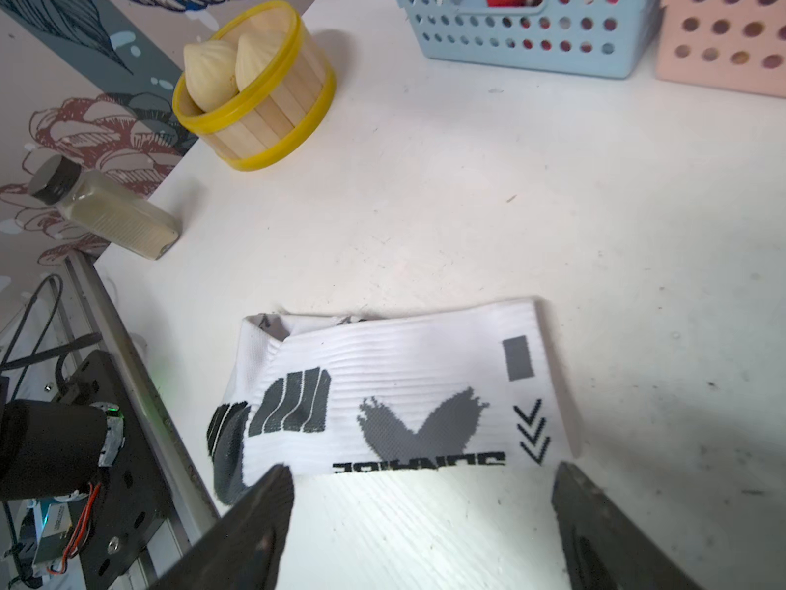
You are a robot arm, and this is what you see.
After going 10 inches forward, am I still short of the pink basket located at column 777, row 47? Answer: no
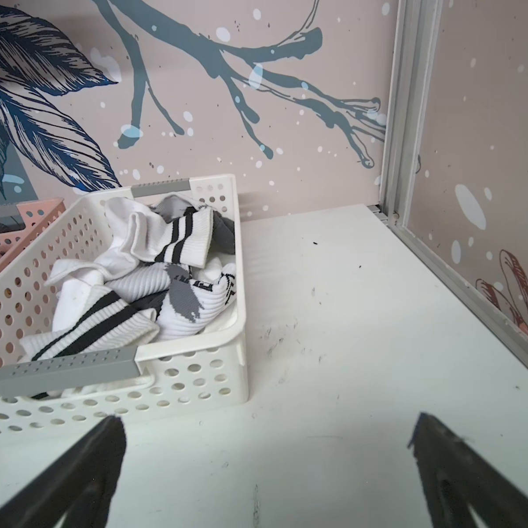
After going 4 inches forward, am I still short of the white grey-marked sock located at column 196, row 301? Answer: yes
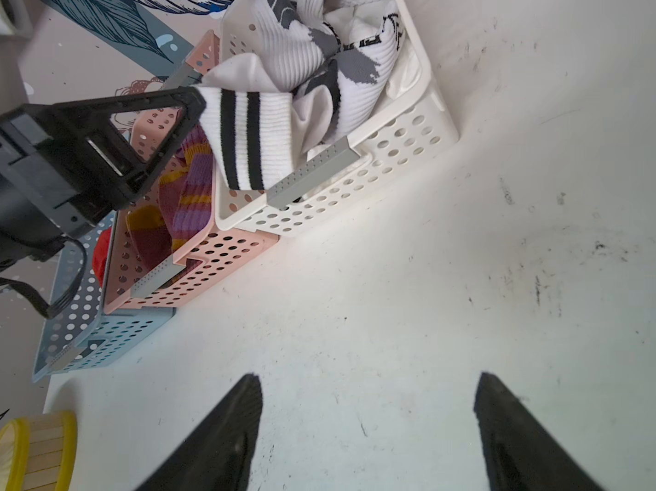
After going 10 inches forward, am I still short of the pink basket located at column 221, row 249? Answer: no
